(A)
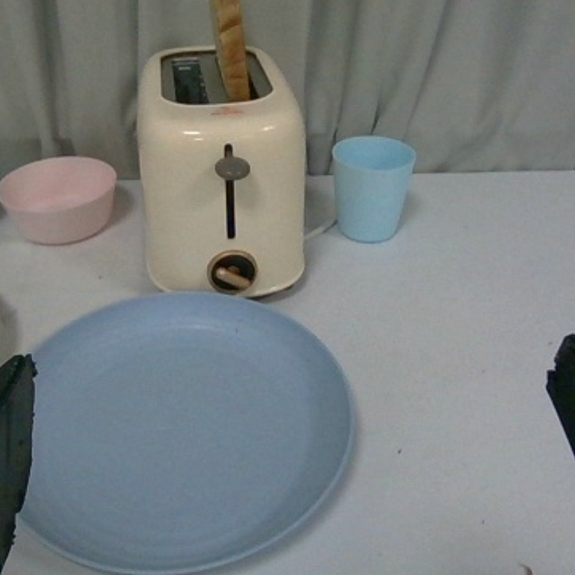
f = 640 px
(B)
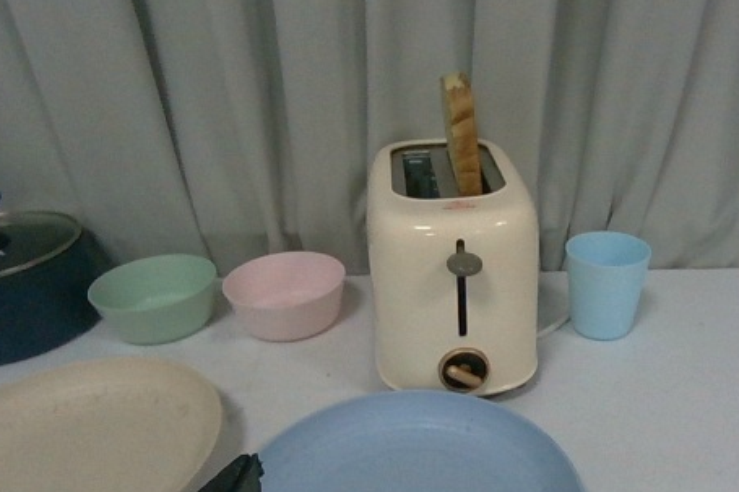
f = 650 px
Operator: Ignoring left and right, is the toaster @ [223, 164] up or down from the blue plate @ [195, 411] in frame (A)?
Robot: up
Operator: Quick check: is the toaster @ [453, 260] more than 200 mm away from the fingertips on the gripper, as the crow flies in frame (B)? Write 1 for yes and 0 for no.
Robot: 1
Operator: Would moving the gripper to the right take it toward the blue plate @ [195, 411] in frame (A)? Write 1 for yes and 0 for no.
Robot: 0
